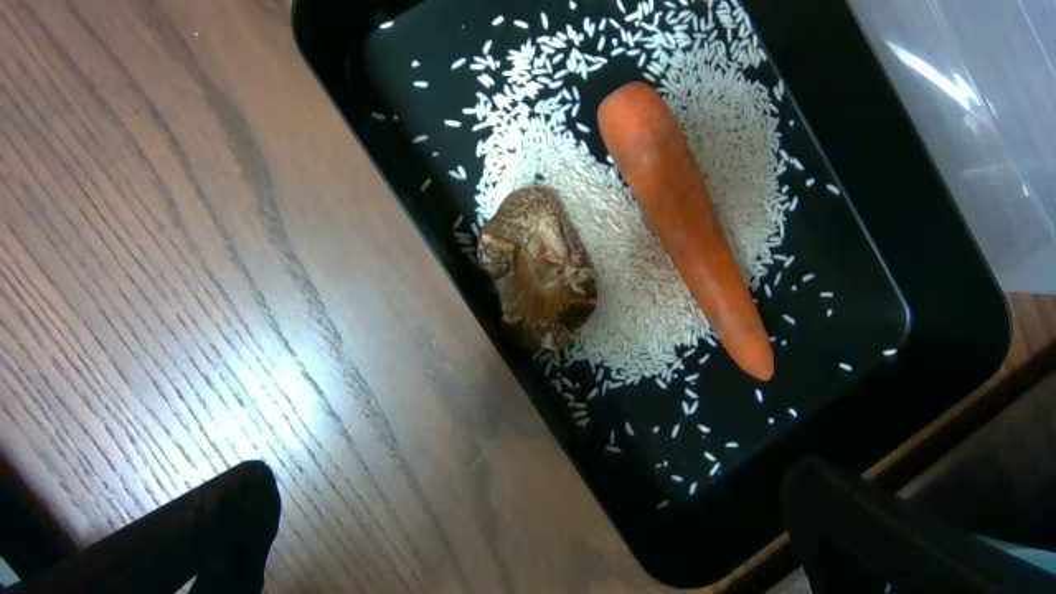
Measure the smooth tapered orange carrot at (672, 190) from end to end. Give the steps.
Actual size ≈ 13.5 cm
Endpoints: (617, 91), (773, 371)
Apparent size = sqrt((773 - 617)^2 + (371 - 91)^2) = 321 px
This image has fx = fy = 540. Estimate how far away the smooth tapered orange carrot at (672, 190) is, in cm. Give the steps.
Distance from the camera = focal length * actual size / apparent size = 540 * 13.5 / 321 = 22.7 cm
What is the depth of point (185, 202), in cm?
21.5
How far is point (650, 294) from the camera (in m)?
0.238
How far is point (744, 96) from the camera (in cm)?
24.2
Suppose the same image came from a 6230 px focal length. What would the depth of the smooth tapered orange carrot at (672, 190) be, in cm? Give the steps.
Distance from the camera = focal length * actual size / apparent size = 6230 * 13.5 / 321 = 262.0 cm
